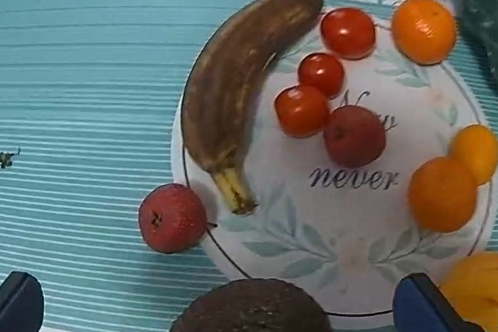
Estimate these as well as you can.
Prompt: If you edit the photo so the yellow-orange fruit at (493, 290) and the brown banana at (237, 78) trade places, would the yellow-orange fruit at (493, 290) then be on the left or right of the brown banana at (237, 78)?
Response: left

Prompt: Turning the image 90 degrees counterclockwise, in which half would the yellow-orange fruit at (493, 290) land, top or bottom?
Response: top

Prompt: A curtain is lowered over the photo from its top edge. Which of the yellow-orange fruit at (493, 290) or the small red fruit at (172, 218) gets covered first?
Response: the small red fruit

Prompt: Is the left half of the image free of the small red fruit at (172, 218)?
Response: no

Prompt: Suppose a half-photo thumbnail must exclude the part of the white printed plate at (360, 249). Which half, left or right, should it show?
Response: left

